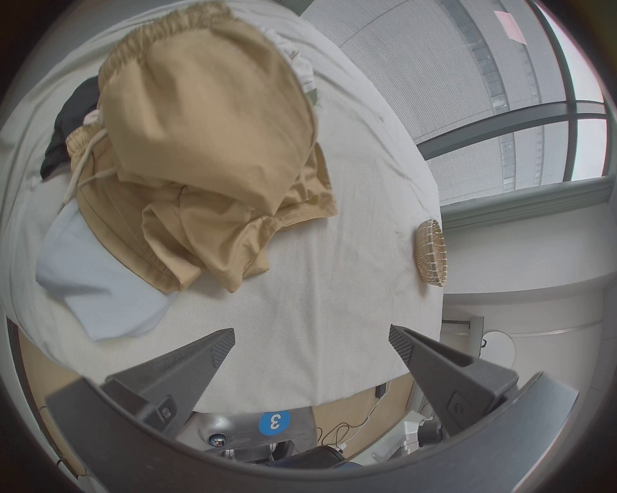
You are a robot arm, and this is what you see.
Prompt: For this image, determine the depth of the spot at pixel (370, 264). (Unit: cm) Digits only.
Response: 36.5

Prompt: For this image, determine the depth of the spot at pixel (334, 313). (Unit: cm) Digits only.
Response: 28.1

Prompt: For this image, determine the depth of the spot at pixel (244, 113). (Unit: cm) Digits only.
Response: 8.0

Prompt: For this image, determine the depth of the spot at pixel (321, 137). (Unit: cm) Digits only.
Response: 31.7

